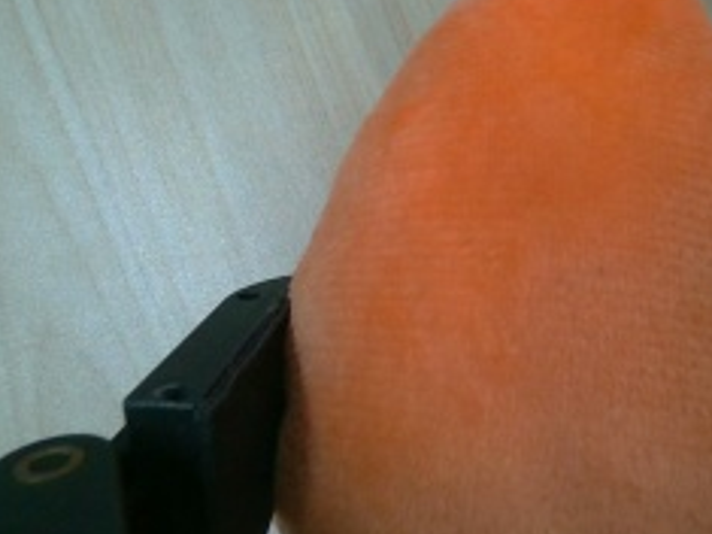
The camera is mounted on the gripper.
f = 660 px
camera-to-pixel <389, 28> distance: 13.2 centimeters
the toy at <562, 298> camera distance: 6.5 centimeters
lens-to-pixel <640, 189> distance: 6.5 centimeters
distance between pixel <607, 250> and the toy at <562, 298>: 0.7 centimeters
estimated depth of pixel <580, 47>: 7.0 centimeters
